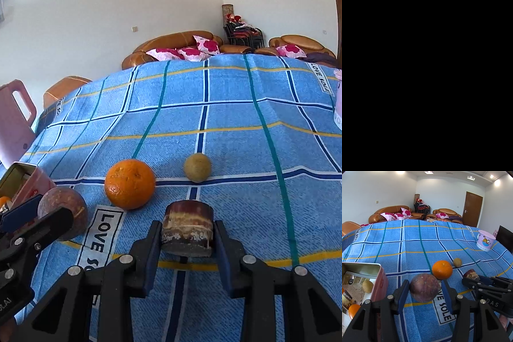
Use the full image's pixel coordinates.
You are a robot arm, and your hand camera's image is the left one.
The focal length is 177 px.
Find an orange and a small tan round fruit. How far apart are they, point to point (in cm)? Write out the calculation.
Orange: at (130, 183), depth ≈ 13.6 cm
Small tan round fruit: at (197, 167), depth ≈ 15.1 cm
Difference in the image plane ≈ 5.6 cm
Depth difference = 15.1 − 13.6 = 1.5 cm
Distance = √(difference in the image plane² + depth difference²) = √(5.6² + 1.5²) = 5.8 cm
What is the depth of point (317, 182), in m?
0.126
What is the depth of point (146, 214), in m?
0.148
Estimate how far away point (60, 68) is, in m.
1.422
